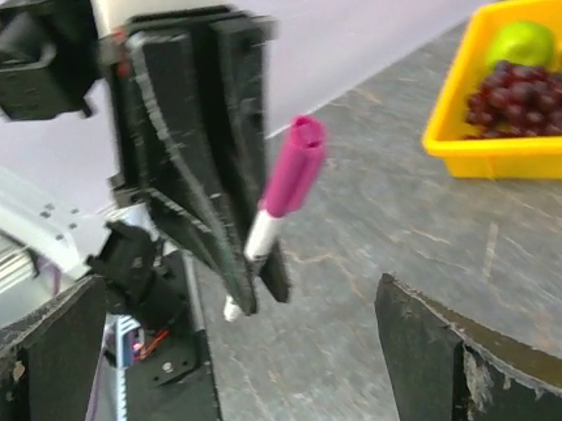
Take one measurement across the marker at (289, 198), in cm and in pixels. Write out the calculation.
True size: about 1.3 cm
Endpoints: (266, 190), (302, 204)
Size in the image = sqrt((302 - 266)^2 + (204 - 190)^2) = 39 px
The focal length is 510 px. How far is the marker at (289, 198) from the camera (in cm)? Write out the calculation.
Depth = focal length * true size / size in the image = 510 * 1.3 / 39 = 17.0 cm
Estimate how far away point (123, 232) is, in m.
0.56
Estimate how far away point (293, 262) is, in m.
0.61
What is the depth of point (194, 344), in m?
0.59
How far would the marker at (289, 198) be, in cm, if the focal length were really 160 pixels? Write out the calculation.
Depth = focal length * true size / size in the image = 160 * 1.3 / 39 = 5.3 cm
